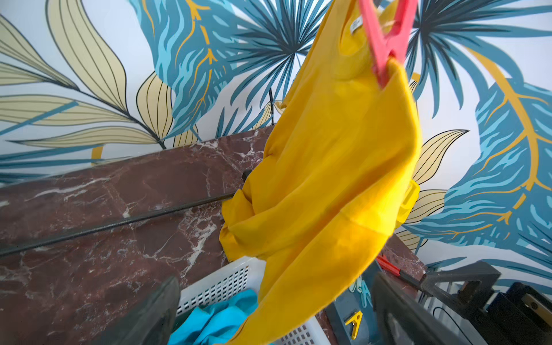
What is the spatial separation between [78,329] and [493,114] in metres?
0.88

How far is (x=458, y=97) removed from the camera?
472 millimetres

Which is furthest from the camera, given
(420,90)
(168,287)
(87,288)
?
(420,90)

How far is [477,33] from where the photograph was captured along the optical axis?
42.4 cm

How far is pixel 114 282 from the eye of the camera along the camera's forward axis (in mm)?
345

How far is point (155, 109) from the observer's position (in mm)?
492

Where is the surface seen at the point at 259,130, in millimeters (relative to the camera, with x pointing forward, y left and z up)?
(767, 64, 154)

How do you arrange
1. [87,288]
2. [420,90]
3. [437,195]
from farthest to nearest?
[437,195] > [420,90] > [87,288]

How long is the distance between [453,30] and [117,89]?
76.9 cm

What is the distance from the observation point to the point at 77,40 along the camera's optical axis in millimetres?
333

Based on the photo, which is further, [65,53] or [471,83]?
[471,83]

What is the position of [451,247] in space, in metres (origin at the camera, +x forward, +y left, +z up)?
(0.573, -0.524, -0.212)

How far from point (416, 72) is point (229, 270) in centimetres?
64.3

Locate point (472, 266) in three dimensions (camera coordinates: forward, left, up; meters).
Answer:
(0.220, -0.226, -0.102)

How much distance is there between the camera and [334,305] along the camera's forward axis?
0.38 m

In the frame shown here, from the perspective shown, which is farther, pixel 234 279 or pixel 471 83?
pixel 471 83

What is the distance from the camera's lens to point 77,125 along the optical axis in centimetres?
41.2

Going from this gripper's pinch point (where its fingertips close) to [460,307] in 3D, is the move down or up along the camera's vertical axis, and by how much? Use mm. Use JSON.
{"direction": "down", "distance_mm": 98}

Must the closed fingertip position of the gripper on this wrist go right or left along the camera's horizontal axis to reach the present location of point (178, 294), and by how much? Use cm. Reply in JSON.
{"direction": "left", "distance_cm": 4.7}

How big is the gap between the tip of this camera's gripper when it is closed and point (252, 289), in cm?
34.2

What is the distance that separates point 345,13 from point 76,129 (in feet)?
1.81

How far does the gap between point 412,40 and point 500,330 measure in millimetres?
585

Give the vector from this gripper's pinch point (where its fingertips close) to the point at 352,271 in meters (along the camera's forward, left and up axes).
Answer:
(0.017, -0.045, -0.004)

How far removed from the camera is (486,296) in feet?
0.72

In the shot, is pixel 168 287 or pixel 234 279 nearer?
pixel 168 287

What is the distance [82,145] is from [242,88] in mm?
429

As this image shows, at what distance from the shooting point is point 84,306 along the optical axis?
12.38 inches
